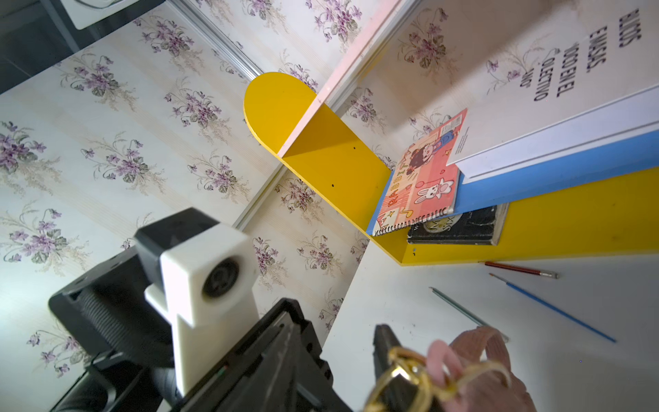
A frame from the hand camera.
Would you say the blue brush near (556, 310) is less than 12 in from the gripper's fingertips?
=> no
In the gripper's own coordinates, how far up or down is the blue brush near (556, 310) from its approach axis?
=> 6.6 in down
